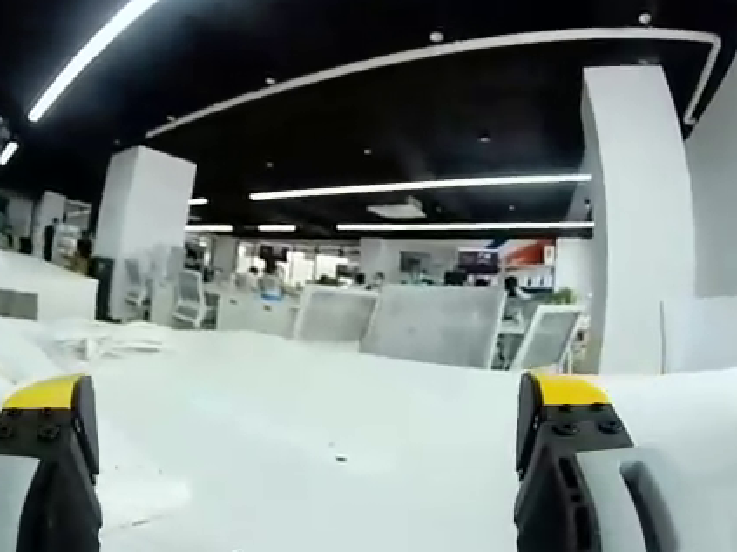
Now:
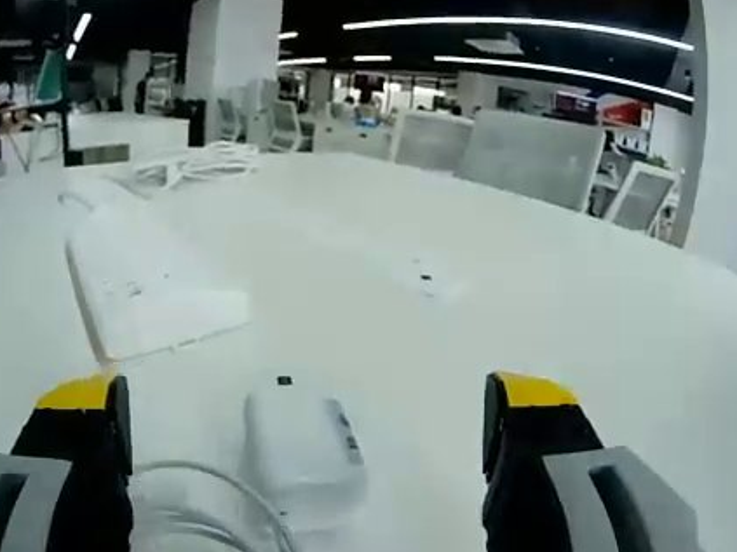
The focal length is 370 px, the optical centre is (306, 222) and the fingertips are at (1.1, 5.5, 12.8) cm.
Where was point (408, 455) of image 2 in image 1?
out of view
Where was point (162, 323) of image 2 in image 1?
[116, 506]
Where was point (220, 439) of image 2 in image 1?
out of view
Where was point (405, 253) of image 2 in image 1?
[322, 436]
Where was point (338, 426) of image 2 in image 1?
out of view
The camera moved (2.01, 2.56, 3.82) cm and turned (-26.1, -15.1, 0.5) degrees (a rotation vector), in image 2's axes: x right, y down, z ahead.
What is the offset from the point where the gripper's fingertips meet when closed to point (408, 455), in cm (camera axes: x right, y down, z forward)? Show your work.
Same point in image 1: out of view, so can't triangulate
Depth by eye: about 13.9 cm
Right of the camera: about 4.7 cm
Down from the camera: about 10.6 cm
From the fingertips = (right, down, depth) - fingertips = (4.7, 10.6, 13.9) - (1.1, 5.5, 12.8) = (3.6, 5.1, 1.1) cm
Would the fingertips close on that exact spot? no
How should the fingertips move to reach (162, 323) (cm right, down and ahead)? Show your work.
Same point in image 1: (116, 506)
Lens distortion: too large to triangulate
Depth by eye: about 18.8 cm
Right of the camera: about -7.9 cm
Down from the camera: about 5.6 cm
From the fingertips = (right, down, depth) - fingertips = (-7.9, 5.6, 18.8) - (1.1, 5.5, 12.8) = (-9.0, 0.1, 6.0) cm
Would the fingertips close on that exact spot? no
